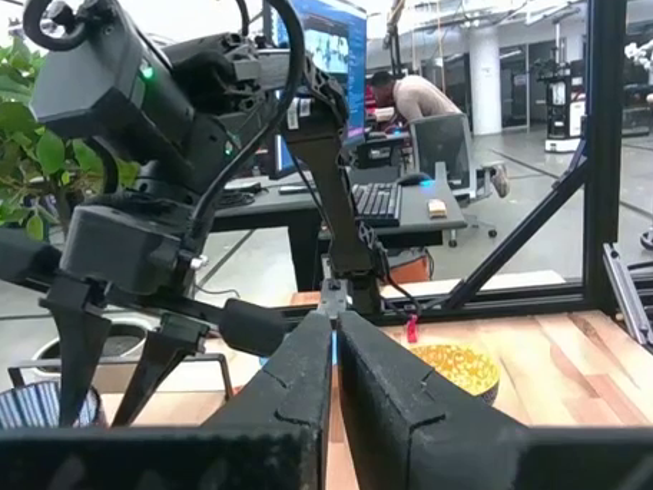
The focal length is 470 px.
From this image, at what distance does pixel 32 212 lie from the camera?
1.574 feet

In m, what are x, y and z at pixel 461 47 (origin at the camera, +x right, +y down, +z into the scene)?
(1.367, -2.010, 4.853)

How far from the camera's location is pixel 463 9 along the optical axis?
4.729 m

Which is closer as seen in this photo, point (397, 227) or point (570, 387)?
point (570, 387)

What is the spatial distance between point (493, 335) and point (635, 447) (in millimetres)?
747

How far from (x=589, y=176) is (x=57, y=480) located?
2.669ft

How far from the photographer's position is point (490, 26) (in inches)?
187.96

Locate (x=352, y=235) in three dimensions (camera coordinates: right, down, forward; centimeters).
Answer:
(3.7, -1.4, 69.1)

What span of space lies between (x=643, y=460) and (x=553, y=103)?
5.662 meters

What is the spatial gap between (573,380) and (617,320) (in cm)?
19.8

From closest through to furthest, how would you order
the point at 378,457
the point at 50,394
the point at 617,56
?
1. the point at 378,457
2. the point at 50,394
3. the point at 617,56

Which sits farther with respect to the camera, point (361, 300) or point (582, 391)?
point (361, 300)

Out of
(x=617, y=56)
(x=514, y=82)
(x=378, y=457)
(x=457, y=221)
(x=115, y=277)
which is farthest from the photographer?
(x=514, y=82)

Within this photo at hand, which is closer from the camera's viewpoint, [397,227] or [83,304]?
[83,304]

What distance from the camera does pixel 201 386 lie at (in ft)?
1.290

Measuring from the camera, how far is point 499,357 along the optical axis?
26.64 inches

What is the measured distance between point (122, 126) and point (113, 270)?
0.078m

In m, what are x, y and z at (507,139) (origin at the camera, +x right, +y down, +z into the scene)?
(1.952, -1.143, 5.202)

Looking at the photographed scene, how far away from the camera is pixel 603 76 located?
2.226 ft

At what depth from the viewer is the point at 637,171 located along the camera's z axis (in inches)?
160.73

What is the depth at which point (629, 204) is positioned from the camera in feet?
12.739

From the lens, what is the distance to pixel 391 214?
123.4 cm

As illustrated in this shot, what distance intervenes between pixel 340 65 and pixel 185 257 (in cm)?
119.2
